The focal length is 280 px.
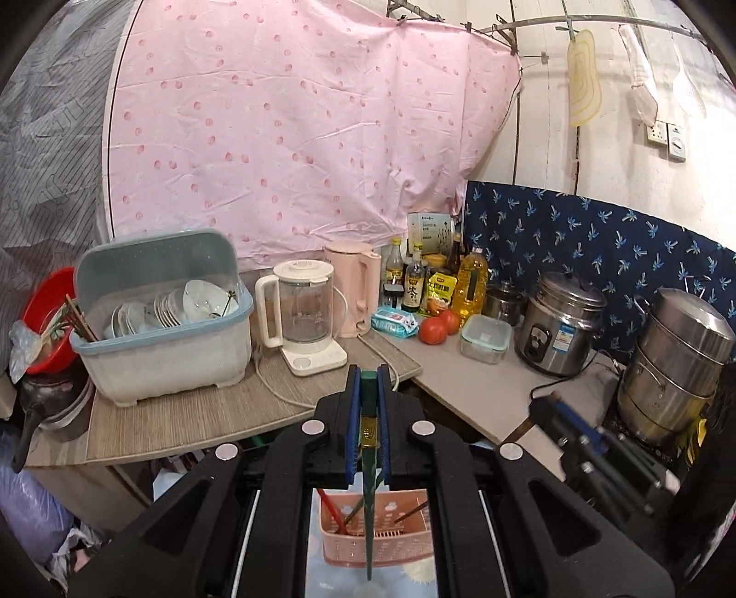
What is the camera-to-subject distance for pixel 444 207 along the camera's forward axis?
114.7 centimetres

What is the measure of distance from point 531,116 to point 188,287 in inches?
53.30

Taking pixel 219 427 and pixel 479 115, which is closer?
pixel 219 427

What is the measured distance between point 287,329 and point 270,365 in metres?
0.100

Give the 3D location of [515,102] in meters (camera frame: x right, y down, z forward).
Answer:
(0.639, -0.854, 0.889)

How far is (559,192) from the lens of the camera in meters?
0.784

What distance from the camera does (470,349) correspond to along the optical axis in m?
0.762

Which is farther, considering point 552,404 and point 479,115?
point 479,115

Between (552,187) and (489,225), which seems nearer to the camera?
(552,187)

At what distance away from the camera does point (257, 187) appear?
657mm

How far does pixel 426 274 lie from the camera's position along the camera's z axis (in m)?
1.009

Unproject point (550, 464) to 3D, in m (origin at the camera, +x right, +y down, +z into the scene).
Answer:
(0.367, 0.336, 0.410)

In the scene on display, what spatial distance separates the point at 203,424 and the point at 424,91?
1172 millimetres

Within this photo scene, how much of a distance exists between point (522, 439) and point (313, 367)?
19.38 inches

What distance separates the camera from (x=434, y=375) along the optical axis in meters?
0.699

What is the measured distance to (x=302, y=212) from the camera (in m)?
0.770

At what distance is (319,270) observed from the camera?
0.617m

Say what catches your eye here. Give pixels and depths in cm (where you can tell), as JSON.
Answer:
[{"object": "green chopstick", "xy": [368, 497]}, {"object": "pink utensil basket", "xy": [343, 541], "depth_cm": 22.9}]
